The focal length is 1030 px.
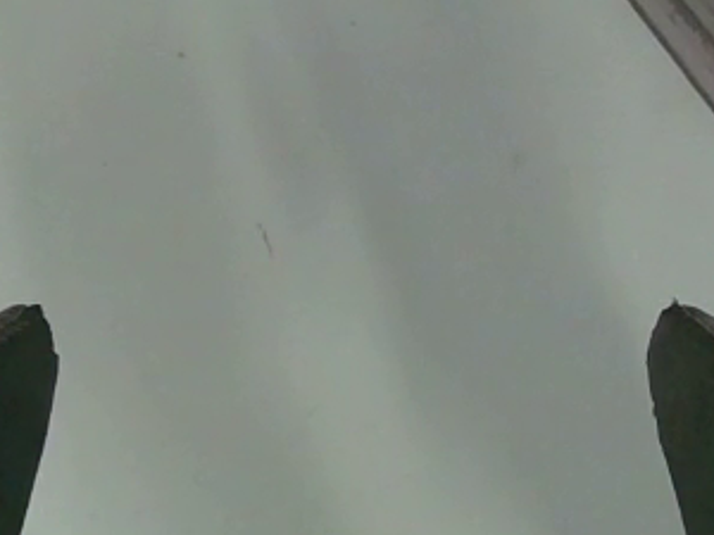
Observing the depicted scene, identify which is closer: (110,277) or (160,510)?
(160,510)

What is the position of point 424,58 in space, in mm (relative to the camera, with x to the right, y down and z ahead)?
(40, -123, 596)

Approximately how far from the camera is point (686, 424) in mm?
134

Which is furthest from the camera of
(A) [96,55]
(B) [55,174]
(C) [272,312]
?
(A) [96,55]

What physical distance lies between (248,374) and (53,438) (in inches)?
4.01

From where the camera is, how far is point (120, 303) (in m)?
0.54

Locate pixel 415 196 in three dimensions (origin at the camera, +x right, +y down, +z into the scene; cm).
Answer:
(3.1, -3.8, 54.3)

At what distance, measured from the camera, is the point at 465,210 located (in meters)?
0.53

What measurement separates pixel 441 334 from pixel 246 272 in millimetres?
111

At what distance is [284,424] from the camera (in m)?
0.49

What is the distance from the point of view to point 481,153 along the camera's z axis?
55.0cm

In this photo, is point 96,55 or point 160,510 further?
point 96,55

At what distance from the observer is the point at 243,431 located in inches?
19.25

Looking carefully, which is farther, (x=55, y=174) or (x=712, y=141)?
(x=55, y=174)

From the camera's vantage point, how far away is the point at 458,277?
0.51 m

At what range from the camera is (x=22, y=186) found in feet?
1.99

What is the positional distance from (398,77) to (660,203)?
0.17m

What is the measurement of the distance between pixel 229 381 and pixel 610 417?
181 mm

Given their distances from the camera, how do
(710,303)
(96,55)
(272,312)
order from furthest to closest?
1. (96,55)
2. (272,312)
3. (710,303)

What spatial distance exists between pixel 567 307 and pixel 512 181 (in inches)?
3.17

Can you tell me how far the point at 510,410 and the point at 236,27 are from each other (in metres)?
0.32

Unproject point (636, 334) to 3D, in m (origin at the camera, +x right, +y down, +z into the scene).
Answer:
(0.129, 0.030, 0.474)

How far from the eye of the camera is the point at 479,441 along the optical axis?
46.3 cm
